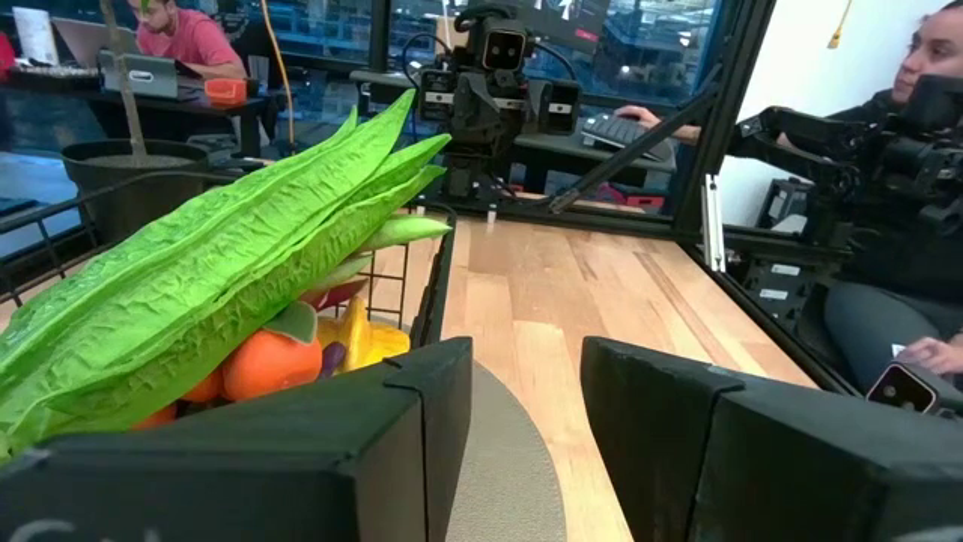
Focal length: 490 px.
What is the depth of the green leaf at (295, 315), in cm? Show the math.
Physical size ≈ 1.7 cm
Endpoints: (288, 336), (300, 302)
Size in the image = √((300 − 288)² + (336 − 302)²) = 36 px
Depth = focal length × physical size / size in the image = 490 × 1.7 / 36 = 23.1 cm
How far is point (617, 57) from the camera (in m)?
3.17
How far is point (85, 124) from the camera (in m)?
1.84
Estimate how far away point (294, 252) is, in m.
0.23
